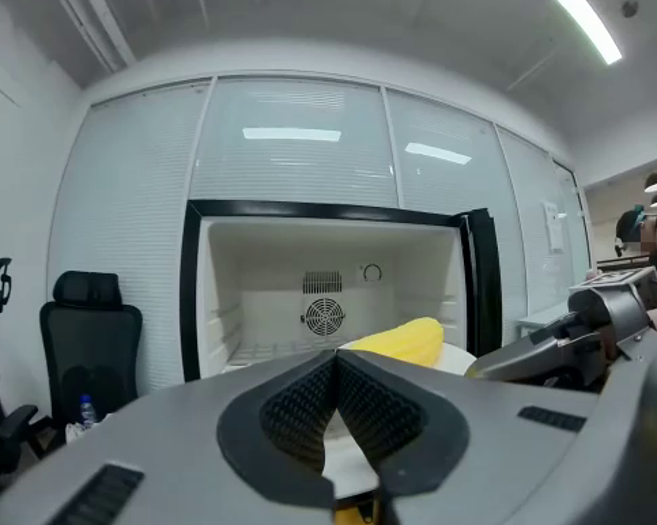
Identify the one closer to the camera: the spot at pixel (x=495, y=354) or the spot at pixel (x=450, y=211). spot at pixel (x=495, y=354)
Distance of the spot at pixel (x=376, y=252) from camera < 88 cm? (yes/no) yes
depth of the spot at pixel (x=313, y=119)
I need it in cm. 97.7
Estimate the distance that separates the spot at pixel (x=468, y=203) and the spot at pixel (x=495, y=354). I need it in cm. 130.1
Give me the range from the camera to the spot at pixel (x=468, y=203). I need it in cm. 109.2
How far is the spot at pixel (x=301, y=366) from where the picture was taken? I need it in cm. 9.1
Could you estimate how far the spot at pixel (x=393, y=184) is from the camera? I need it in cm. 100.6
